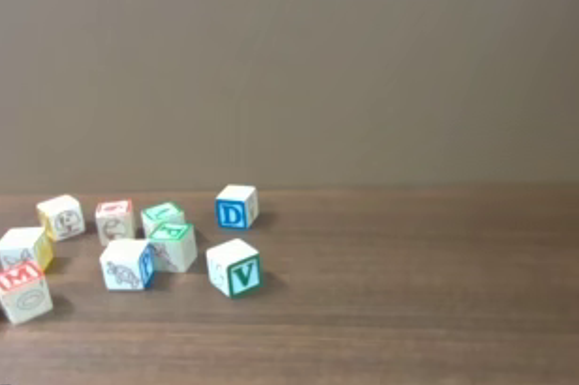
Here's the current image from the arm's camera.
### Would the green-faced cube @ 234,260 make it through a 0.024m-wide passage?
no

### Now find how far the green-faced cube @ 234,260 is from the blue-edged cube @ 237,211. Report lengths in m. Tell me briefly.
Somewhere around 0.104m.

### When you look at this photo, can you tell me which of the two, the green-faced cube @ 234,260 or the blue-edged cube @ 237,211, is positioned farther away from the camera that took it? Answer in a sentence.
I'd go with the blue-edged cube.

